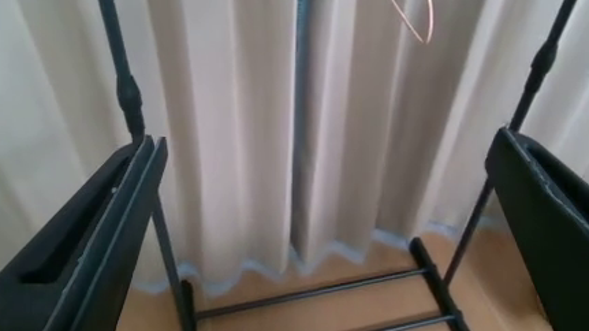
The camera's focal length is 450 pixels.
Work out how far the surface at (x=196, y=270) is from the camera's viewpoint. Approx. 4.4 feet.
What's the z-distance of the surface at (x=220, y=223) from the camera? Approx. 4.0 feet.
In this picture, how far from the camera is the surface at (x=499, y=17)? Approx. 3.5 feet.
